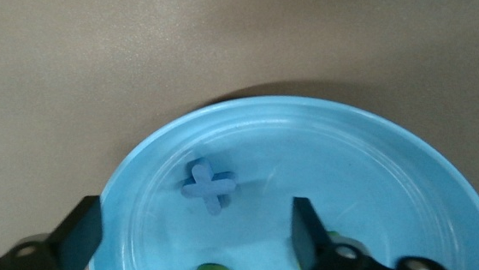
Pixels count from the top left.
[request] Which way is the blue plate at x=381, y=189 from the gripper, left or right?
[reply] Right, no doubt.
